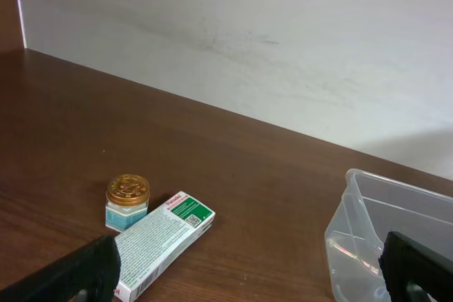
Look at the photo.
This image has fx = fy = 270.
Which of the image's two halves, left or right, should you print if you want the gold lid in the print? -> left
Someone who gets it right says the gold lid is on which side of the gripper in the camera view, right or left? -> left
